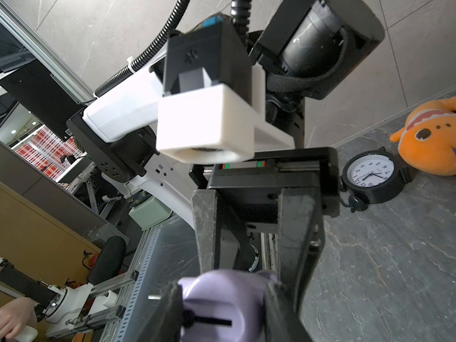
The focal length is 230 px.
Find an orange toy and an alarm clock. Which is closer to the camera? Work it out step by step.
Orange toy: at (445, 141), depth: about 36.6 cm
Alarm clock: at (375, 176), depth: about 46.2 cm
Compare the depths: 36.6 < 46.2
Closer: orange toy
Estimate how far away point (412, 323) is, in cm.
31.7
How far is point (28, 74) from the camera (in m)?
0.659
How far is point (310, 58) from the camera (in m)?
0.155
